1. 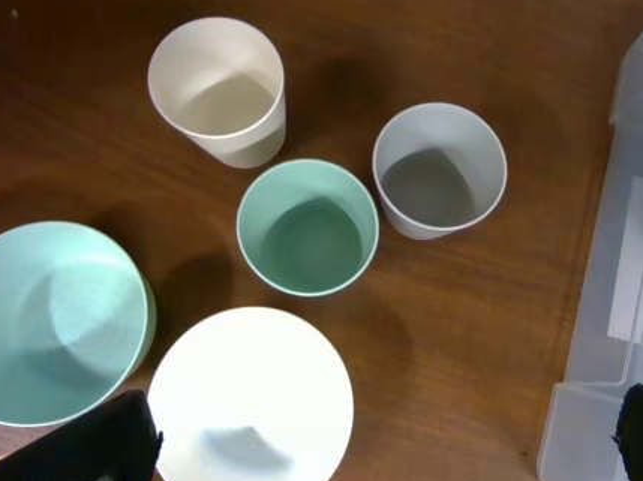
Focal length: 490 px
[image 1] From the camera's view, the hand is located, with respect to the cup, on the left.
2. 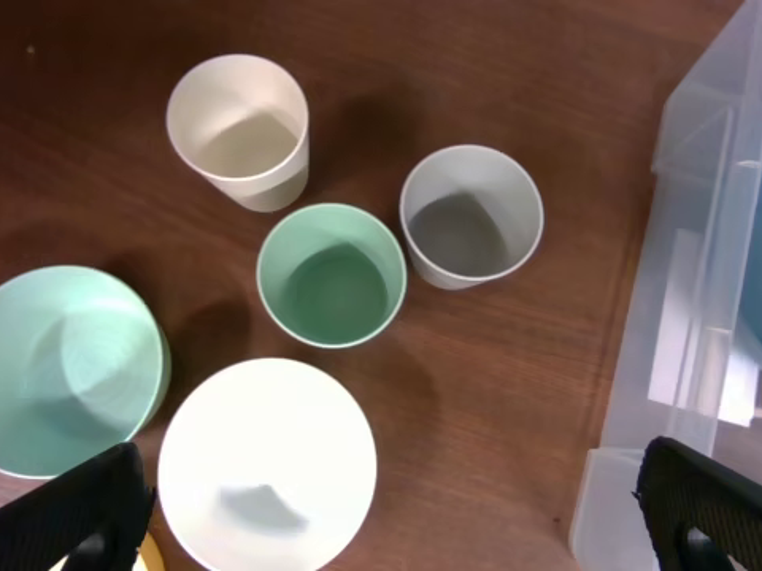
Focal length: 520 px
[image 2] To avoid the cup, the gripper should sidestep right.
